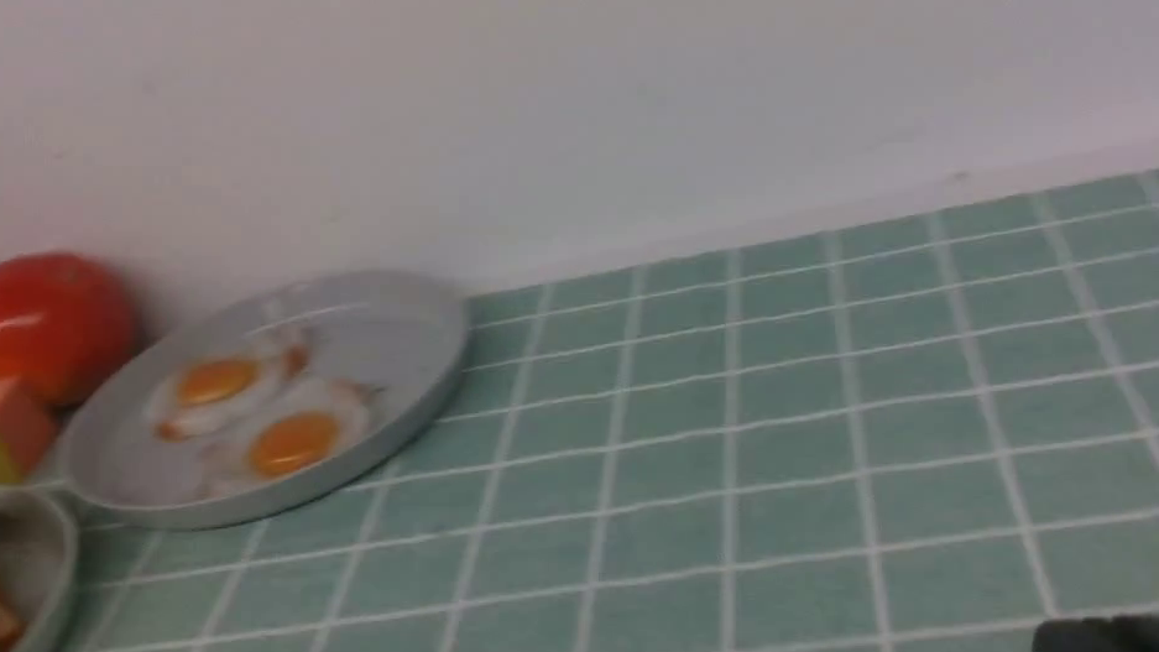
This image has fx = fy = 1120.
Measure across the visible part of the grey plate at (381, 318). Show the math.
Actual size ~ 18.5 cm
Edge pixels: (71, 488), (467, 318)
Size in pixels = sqrt((467 - 71)**2 + (488 - 318)**2) = 431 px
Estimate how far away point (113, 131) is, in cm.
54.3
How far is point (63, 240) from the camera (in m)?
0.578
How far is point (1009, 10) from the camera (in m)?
0.495
